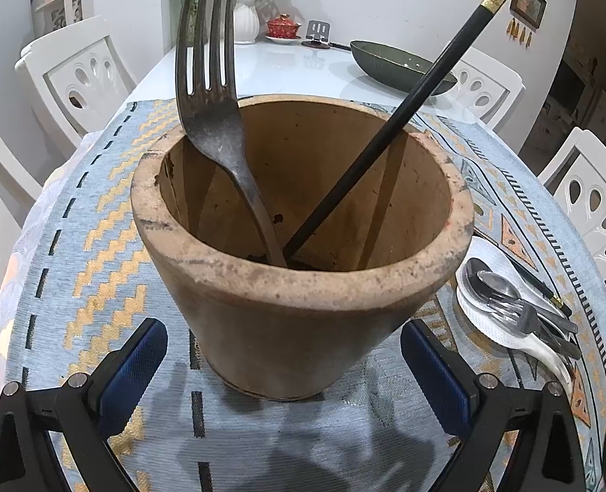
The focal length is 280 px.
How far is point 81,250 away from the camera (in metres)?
0.169

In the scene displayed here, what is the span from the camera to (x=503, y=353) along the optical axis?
0.172 metres

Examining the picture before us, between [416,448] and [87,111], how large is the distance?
0.620 meters

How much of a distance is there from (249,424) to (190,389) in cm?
3.8

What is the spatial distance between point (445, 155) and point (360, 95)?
0.464 m

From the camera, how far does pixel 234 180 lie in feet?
0.291

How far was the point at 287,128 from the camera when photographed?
105mm

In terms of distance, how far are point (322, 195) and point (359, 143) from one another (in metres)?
0.033

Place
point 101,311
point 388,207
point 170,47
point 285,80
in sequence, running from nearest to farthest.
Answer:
point 388,207
point 101,311
point 285,80
point 170,47

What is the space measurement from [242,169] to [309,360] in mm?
63

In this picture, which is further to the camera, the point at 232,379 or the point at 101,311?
the point at 101,311

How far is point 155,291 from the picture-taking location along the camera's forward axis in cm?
16.5

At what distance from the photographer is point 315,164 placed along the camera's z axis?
117mm

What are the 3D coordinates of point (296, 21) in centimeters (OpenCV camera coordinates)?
(-0.7, -76.0, 72.1)

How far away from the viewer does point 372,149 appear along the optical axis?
0.091 meters

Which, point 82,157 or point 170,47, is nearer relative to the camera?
point 82,157

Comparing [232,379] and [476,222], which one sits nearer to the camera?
[232,379]

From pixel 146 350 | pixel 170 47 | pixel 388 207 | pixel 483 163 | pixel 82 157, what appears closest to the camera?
pixel 146 350

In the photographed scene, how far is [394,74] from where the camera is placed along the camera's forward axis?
18.70 inches

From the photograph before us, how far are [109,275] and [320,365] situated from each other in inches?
6.62

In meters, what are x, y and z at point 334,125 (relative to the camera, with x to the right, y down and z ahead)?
(0.013, -0.048, 0.104)

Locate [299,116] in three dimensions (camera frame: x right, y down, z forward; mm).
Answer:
(-1, -51, 102)

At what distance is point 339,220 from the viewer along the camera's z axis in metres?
0.136
